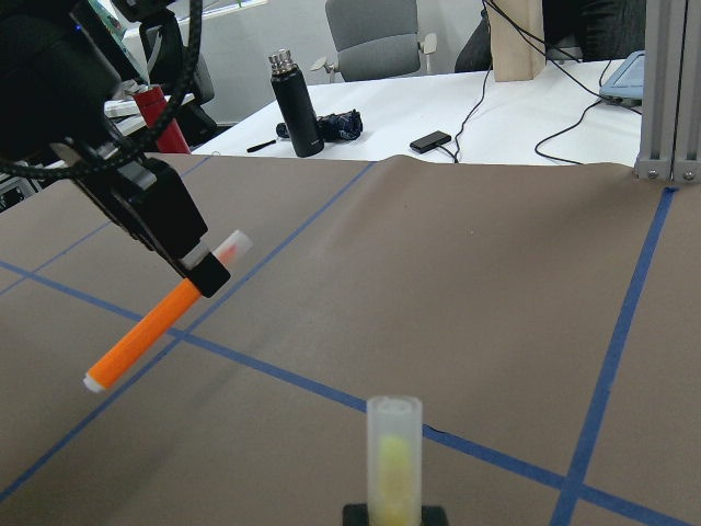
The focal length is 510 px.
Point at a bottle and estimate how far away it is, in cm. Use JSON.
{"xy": [288, 82], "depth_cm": 107.0}
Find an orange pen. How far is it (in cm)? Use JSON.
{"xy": [173, 306], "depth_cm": 29.8}
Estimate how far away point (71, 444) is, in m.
0.459
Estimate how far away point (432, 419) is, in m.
0.379
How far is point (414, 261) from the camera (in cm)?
54.4
